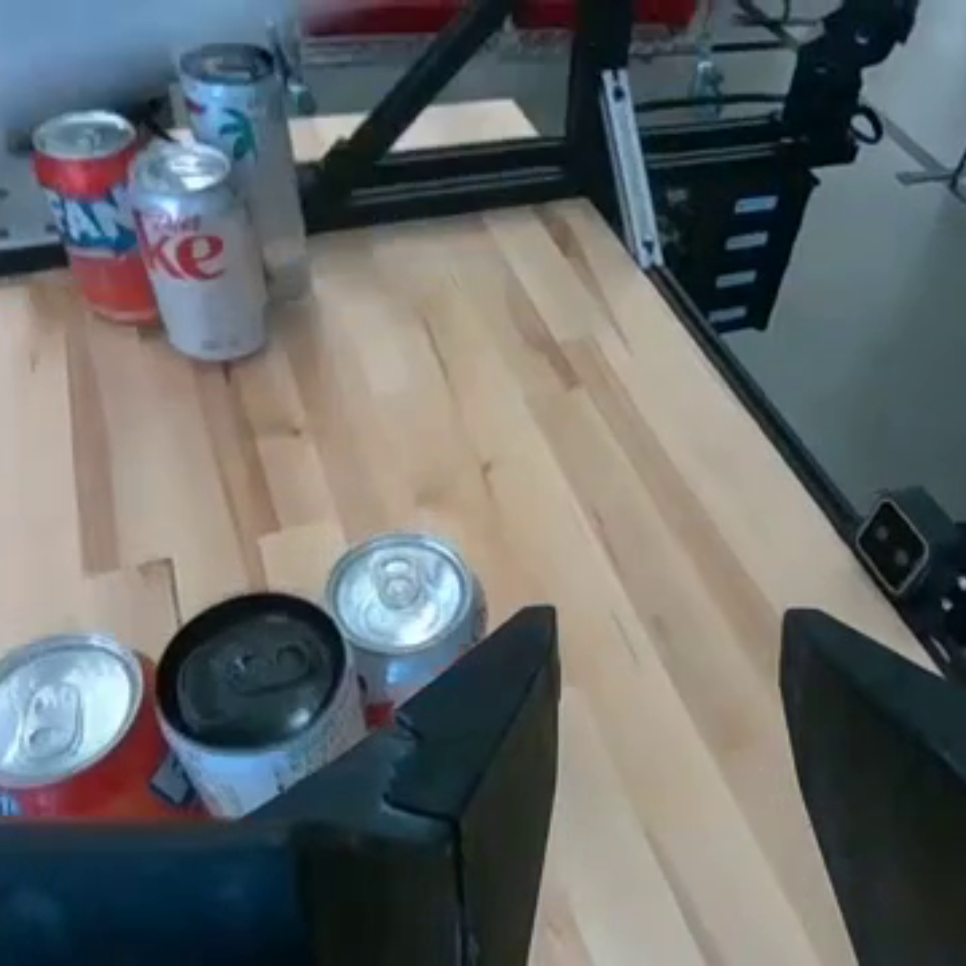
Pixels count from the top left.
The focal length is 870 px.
Input: How far off is the silver can located at 191,210 from the red can located at 65,755?
Output: 324 millimeters
Input: Could you tell me how long the silver can located at 191,210 is in the real world?
Output: 128 millimeters
Input: Tell me if the silver can located at 191,210 would slide into a 81 millimeters opening without touching the sides. Answer yes or no.
Output: yes
Input: Which one is closer to the lens, the red can located at 65,755 or the silver can located at 191,210, in this image?
Output: the red can
